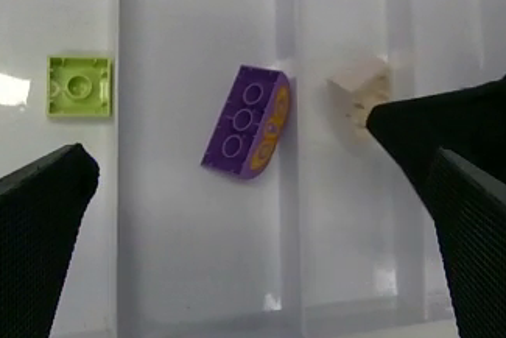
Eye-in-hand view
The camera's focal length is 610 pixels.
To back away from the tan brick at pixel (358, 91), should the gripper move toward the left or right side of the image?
left
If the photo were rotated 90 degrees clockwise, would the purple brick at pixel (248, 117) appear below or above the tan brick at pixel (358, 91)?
above
